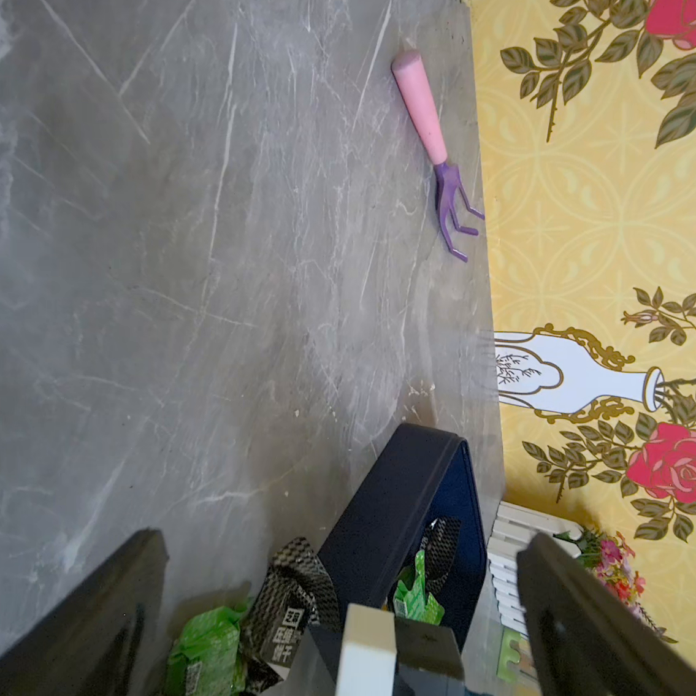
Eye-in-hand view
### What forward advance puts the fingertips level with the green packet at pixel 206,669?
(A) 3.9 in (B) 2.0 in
(B)

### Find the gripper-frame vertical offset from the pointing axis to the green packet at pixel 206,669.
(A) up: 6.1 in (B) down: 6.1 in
(B)

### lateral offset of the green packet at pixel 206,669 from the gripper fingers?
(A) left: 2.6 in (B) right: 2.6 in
(A)

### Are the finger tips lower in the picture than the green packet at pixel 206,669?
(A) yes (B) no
(B)

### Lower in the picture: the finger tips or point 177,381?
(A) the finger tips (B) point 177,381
(A)

